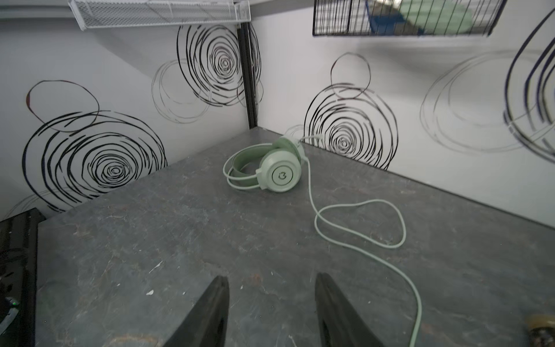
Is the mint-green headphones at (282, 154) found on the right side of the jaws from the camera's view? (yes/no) yes
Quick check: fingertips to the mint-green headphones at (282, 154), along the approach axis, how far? 35.4 cm
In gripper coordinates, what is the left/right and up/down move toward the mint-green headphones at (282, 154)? 3.0 cm to the right, 8.0 cm down
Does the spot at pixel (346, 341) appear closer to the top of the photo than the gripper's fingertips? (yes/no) no
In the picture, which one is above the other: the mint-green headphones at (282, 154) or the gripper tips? the mint-green headphones at (282, 154)
